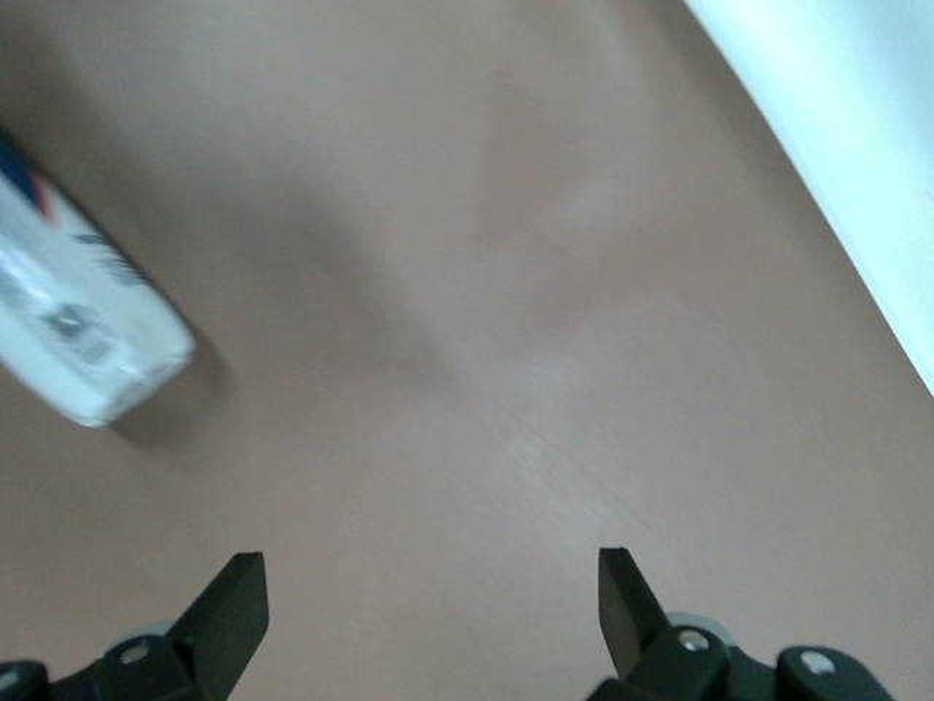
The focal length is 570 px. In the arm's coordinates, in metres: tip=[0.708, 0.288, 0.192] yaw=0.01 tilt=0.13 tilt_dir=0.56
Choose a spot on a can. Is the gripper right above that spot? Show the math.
Can: pixel (82, 345)
Spot straight below the gripper: (416, 433)
Gap right in the image ≈ -0.167 m
Gap up in the image ≈ 0.060 m
Image right, in the arm's axes = (cos(yaw), sin(yaw)) = (cos(0.01), sin(0.01)) = (1.000, 0.010)
Image up, in the arm's axes = (-sin(yaw), cos(yaw)) = (-0.010, 1.000)
Move = gap right * image right + gap up * image up = -0.167 * (1.000, 0.010) + 0.060 * (-0.010, 1.000) = (-0.168, 0.058) m
Target = tip + move = (0.708, 0.288) + (-0.168, 0.058) = (0.540, 0.346) m
Length of the move = sqrt((-0.168)^2 + 0.058^2) = 0.178 m
Lined up (within 0.02 m)? 0.178 >= 0.02, so no
